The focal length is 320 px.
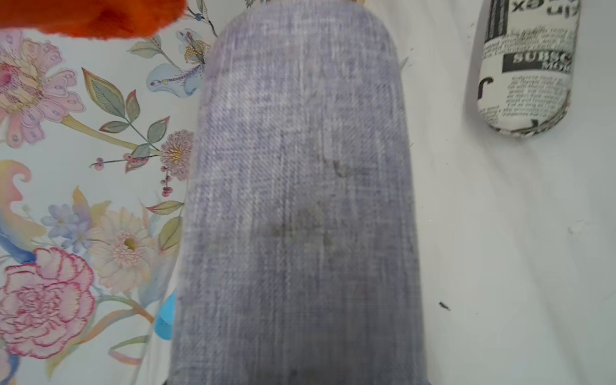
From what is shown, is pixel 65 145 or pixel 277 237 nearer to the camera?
pixel 277 237

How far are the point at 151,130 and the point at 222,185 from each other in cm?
56.5

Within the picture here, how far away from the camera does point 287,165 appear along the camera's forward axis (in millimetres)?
74

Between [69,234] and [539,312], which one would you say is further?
[69,234]

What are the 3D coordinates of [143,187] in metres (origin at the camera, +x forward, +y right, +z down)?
(0.559, -0.295, -0.007)

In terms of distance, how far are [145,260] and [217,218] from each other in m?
0.577

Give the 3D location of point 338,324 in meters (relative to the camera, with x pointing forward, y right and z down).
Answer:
(0.066, 0.006, 0.026)

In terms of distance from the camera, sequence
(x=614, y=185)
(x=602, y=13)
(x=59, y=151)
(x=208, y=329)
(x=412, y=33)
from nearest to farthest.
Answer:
(x=208, y=329)
(x=614, y=185)
(x=602, y=13)
(x=412, y=33)
(x=59, y=151)

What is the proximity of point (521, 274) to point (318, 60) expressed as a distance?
0.763ft

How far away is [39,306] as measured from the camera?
1.528ft

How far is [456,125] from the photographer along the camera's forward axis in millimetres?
304

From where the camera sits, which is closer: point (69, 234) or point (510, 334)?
point (510, 334)

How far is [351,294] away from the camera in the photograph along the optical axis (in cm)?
6.8

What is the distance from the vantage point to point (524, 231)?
24.3cm

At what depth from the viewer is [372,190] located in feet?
0.246

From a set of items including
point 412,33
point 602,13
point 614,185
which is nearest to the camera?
point 614,185

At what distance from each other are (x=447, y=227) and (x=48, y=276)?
0.562 metres

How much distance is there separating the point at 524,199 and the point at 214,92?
25.5cm

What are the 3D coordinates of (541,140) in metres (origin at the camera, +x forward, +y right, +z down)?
(0.256, 0.181, -0.038)

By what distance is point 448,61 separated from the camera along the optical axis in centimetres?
33.2

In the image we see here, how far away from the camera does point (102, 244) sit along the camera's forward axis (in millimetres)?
520

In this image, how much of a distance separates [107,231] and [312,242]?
0.570 meters

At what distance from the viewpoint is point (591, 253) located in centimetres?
21.6
